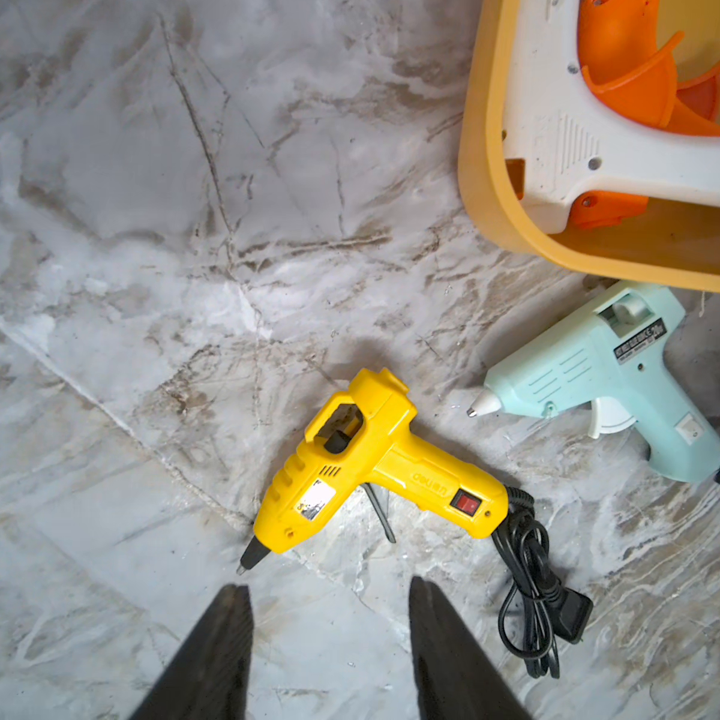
the teal glue gun @ 597,358 forward offset from the fingertips along the approach axis ... 11.7 cm.
gripper tip distance to the yellow glue gun @ 361,446 ... 10.9 cm.
lateral correction for the teal glue gun @ 597,358 ... Right: 13.0 cm.
